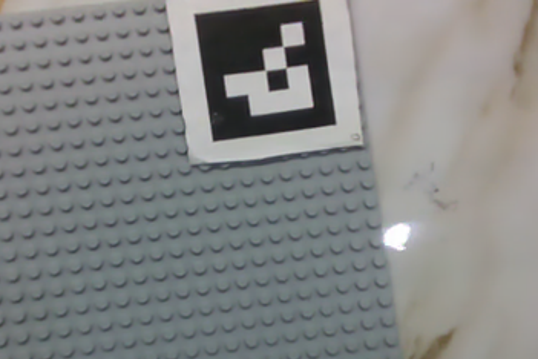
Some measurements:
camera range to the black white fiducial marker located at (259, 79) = 275mm
